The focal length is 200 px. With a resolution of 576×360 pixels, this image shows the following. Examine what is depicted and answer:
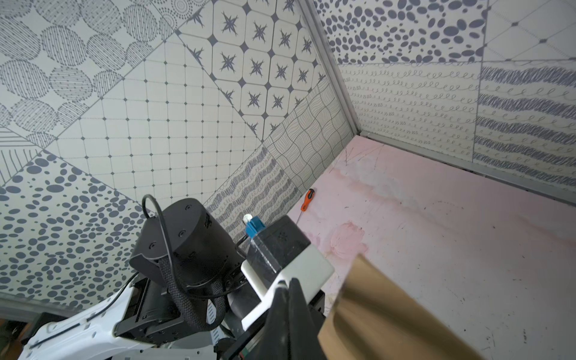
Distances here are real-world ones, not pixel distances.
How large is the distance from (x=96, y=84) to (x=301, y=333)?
57.2 cm

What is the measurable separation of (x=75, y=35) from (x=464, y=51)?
0.729 metres

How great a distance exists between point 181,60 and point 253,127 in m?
0.240

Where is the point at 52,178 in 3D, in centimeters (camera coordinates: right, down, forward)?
(-50.1, 0.4, 43.3)

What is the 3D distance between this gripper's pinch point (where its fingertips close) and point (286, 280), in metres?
0.012

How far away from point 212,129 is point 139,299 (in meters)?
0.416

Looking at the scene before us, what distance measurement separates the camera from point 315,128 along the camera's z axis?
75.4 cm

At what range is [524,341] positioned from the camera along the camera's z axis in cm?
33.3

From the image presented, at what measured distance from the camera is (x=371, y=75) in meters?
0.590

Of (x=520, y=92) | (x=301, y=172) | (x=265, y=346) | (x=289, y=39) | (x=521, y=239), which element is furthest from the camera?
(x=301, y=172)

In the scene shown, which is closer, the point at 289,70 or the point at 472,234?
the point at 472,234

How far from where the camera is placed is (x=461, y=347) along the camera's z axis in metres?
0.061

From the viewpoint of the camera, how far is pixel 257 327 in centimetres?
15.1

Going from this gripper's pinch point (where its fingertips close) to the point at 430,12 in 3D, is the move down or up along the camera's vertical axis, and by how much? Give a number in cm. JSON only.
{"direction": "up", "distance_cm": 33.6}

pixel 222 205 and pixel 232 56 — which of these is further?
pixel 222 205

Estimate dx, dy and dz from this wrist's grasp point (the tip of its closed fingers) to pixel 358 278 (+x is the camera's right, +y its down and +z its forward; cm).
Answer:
(2.7, -1.4, -1.8)

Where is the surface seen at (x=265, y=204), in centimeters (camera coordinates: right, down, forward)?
(-7.4, 9.8, 75.8)

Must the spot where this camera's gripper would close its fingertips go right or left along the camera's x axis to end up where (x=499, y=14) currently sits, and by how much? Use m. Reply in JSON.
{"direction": "right", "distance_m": 0.331}

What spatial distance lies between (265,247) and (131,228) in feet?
1.995

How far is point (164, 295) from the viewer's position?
21.6cm

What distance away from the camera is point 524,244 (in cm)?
39.5

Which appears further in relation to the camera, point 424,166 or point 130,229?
point 424,166

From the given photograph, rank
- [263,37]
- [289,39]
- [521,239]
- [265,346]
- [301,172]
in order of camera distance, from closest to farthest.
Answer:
[265,346]
[521,239]
[263,37]
[289,39]
[301,172]

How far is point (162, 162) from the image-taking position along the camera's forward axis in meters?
0.529

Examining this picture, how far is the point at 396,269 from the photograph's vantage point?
1.588 ft

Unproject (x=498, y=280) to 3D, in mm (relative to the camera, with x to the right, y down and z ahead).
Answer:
(409, 187, 387)

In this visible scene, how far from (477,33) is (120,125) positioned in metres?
0.725
